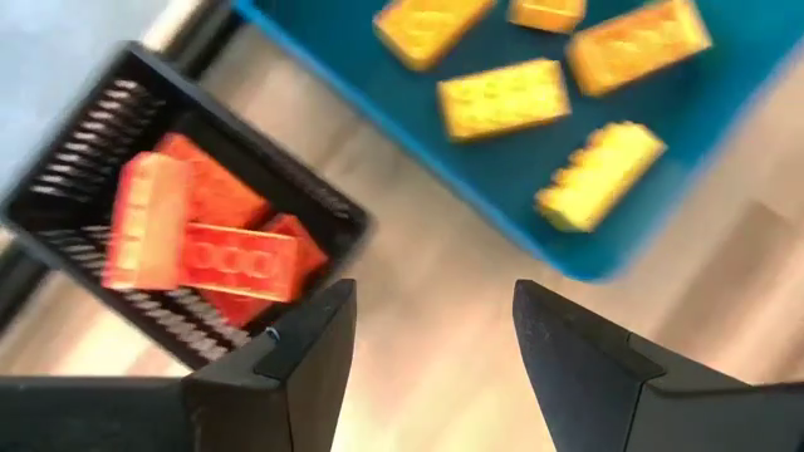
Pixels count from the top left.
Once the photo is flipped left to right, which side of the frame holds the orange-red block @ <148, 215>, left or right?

Right.

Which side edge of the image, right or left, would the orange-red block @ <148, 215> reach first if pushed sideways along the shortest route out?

Left.

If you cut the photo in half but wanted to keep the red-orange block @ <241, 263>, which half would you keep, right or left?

Left.

